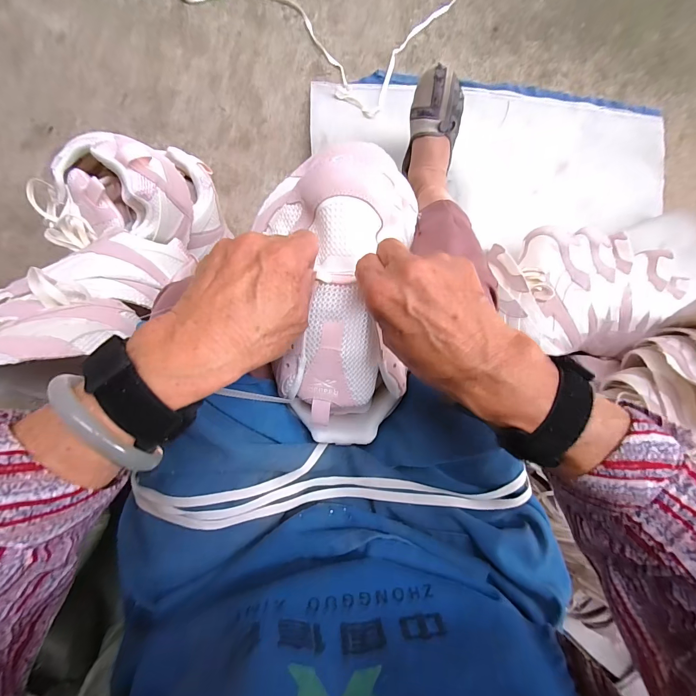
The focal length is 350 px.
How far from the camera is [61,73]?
65.2cm

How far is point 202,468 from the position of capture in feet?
0.922

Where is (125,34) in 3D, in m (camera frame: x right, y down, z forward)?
(-0.426, -0.599, 0.667)

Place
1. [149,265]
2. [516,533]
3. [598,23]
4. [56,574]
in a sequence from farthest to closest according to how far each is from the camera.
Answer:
1. [598,23]
2. [149,265]
3. [516,533]
4. [56,574]

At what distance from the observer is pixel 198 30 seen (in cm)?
68.5

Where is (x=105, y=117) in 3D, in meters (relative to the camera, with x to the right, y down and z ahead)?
(-0.455, -0.433, 0.656)

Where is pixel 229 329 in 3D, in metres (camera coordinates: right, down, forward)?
(-0.065, -0.010, 0.191)

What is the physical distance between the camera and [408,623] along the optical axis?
0.234 metres

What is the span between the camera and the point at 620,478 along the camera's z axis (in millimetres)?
184

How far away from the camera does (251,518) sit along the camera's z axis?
1.005ft

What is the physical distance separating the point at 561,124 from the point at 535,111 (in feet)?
0.220

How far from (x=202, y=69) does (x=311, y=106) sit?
0.226 m

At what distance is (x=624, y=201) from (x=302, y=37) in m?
0.764

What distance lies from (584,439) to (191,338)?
21.7 centimetres

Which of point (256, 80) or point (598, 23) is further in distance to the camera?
point (598, 23)

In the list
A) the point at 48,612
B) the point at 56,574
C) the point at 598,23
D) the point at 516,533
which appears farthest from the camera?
the point at 598,23

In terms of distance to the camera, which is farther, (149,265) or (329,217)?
(149,265)

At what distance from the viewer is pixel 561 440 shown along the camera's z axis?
18.7 centimetres

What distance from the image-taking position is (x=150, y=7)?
67.4 centimetres

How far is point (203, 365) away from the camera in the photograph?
182 mm

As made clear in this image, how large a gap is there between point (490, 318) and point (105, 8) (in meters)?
0.951

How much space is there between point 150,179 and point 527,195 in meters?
0.713
